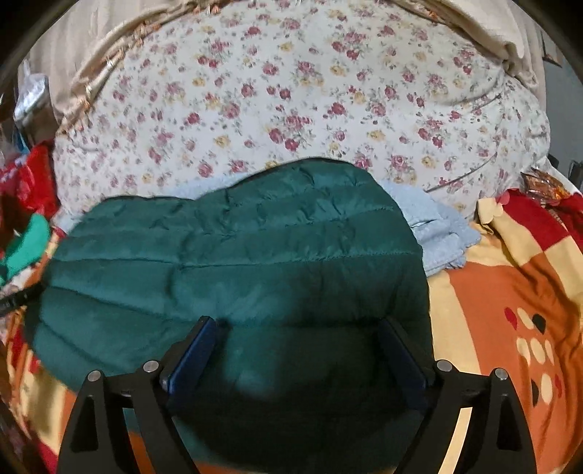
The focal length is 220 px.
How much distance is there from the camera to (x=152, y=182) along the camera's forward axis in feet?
1.137

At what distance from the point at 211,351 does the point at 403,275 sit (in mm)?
116

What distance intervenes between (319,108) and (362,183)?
0.206m

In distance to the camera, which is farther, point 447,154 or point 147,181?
point 147,181

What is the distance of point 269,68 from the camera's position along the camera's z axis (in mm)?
280

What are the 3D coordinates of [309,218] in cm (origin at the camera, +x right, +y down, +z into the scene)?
(1.2, -3.1, 17.4)

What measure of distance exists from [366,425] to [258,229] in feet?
0.492

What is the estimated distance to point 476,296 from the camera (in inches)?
7.83

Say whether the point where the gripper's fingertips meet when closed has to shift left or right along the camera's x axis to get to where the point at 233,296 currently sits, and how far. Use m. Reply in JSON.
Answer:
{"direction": "left", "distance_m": 0.036}

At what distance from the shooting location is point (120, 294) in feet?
0.398

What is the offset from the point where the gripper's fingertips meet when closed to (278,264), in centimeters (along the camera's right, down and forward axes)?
(-1.0, -3.3, 1.3)

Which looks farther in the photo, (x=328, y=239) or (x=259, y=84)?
(x=259, y=84)

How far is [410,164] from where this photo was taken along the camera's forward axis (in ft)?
0.997

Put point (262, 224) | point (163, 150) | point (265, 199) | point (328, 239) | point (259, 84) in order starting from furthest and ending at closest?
point (163, 150)
point (259, 84)
point (265, 199)
point (262, 224)
point (328, 239)

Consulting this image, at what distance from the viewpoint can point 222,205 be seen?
20.9 cm

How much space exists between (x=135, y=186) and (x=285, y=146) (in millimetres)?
308

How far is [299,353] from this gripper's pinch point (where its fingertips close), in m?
0.031

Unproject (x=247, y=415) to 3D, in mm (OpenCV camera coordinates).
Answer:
(-20, 67, 78)

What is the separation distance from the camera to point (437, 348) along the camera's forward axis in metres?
0.159

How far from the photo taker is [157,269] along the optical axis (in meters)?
0.142

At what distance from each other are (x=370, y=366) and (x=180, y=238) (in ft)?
0.553

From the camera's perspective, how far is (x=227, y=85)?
0.966 ft

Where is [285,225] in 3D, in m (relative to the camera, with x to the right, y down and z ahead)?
(-0.006, -0.026, 0.173)

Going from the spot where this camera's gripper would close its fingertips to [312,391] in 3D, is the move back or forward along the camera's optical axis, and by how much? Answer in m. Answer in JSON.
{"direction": "back", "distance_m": 0.044}

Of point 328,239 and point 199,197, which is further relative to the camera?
point 199,197

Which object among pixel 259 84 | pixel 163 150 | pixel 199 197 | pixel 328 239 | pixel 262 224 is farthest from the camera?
pixel 163 150

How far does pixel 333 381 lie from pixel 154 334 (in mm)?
100
